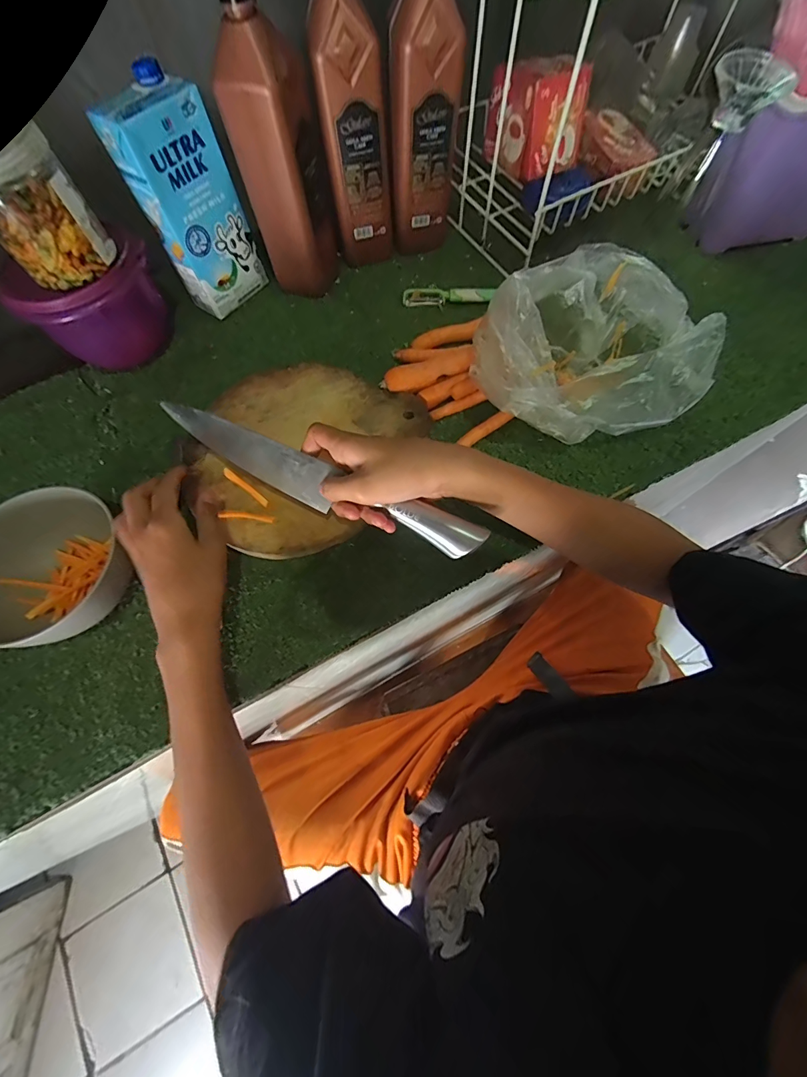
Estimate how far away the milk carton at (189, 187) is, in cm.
46.4
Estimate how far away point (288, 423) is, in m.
0.436
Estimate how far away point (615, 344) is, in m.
0.369
